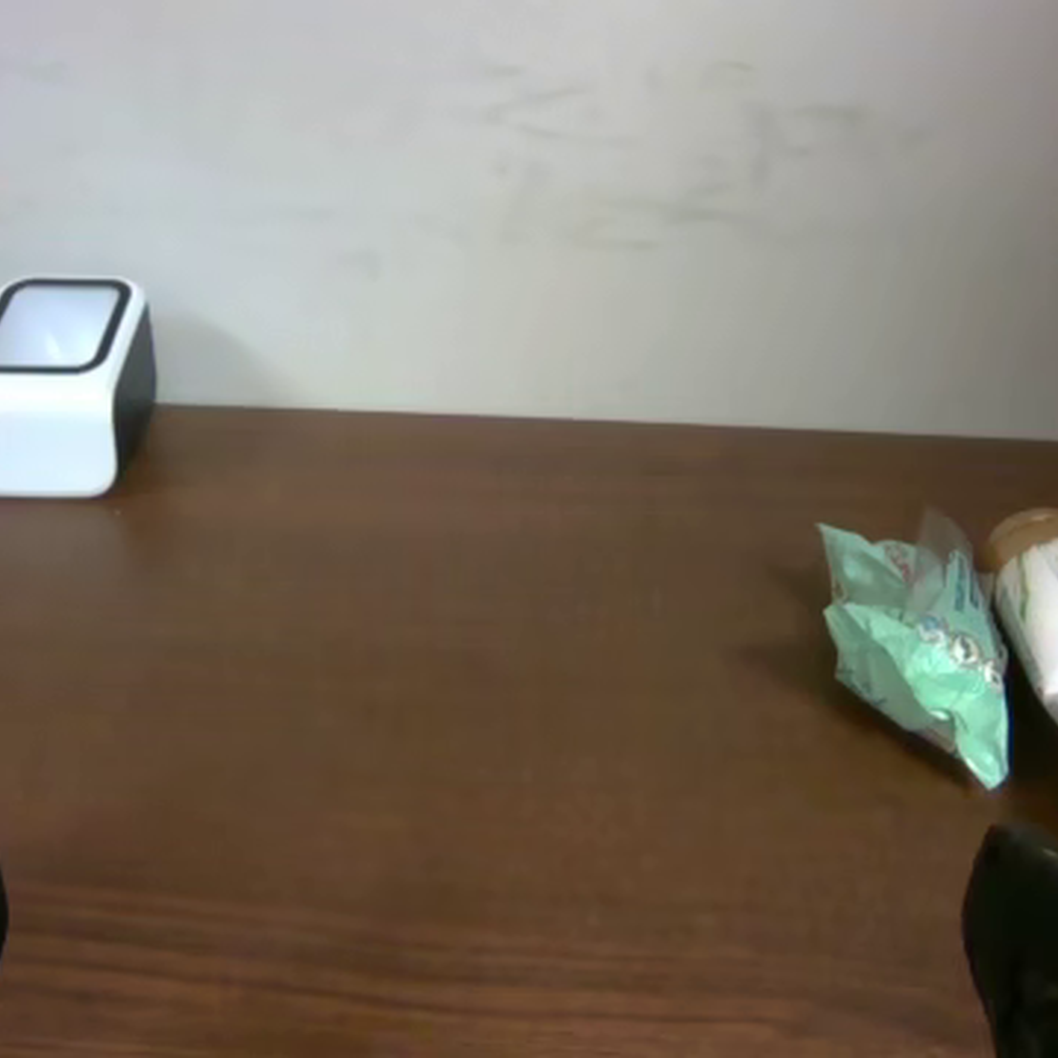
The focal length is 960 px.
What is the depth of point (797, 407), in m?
0.620
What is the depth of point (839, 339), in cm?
59.7
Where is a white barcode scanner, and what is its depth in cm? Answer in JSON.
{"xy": [51, 392], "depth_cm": 49.4}
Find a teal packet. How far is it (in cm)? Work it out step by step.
Position in the image: (906, 615)
Edge pixels: (838, 663), (1002, 644)
Span in the image = sqrt((1002 - 838)^2 + (663 - 644)^2) = 165 px
True span: about 6.0 cm
Distance from the camera = focal length * true span / span in the image = 960 * 6.0 / 165 = 34.9 cm
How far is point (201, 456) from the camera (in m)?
0.568
